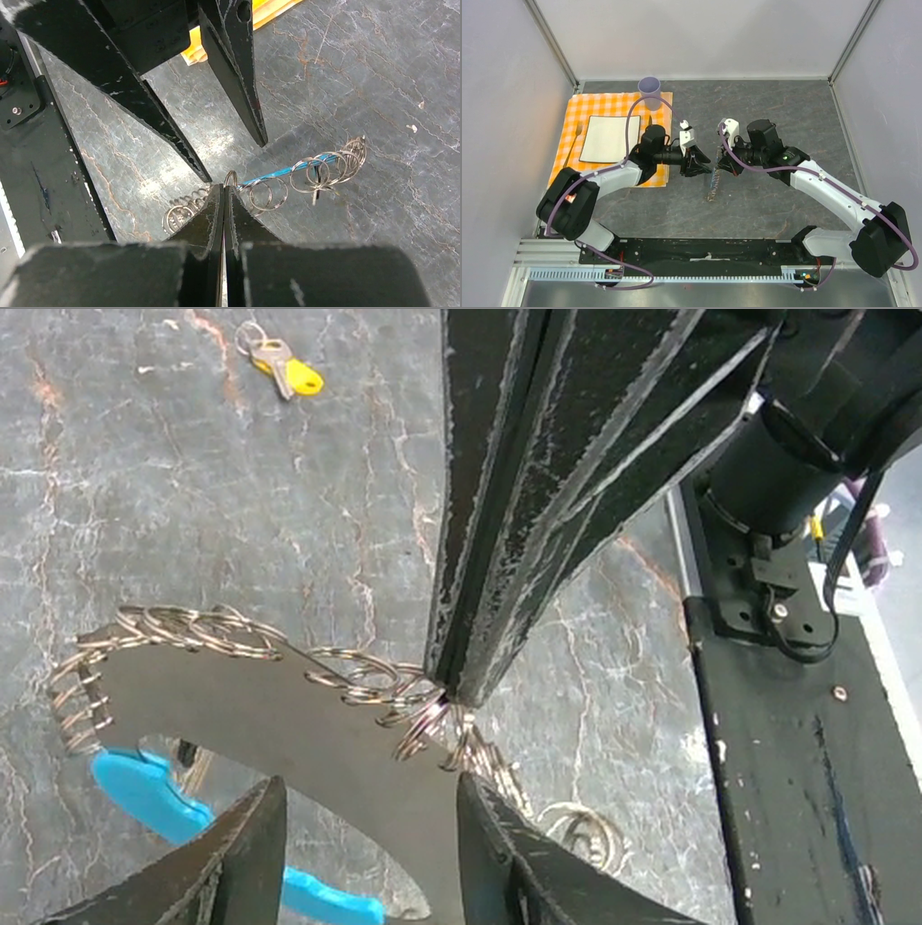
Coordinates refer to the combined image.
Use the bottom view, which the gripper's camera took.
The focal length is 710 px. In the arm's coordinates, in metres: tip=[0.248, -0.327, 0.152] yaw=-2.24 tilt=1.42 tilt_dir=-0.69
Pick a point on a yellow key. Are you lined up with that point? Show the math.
Yellow key: pixel (281, 374)
Where the gripper would land if lowered vertically: (325, 923)
Error right in the image ≈ -0.037 m
Error up in the image ≈ 0.327 m
Image right, in the arm's axes = (cos(yaw), sin(yaw)) = (cos(-2.24), sin(-2.24)) = (-0.620, -0.784)
Image up, in the arm's axes = (-sin(yaw), cos(yaw)) = (0.784, -0.620)
Move = error right * image right + error up * image up = -0.037 * (-0.620, -0.784) + 0.327 * (0.784, -0.620) = (0.279, -0.174) m
New position = tip + move = (0.248, -0.327) + (0.279, -0.174) = (0.527, -0.501) m
Distance to move = sqrt(0.279^2 + (-0.174)^2) = 0.329 m
Lined up (within 0.02 m)? 0.329 >= 0.02, so no
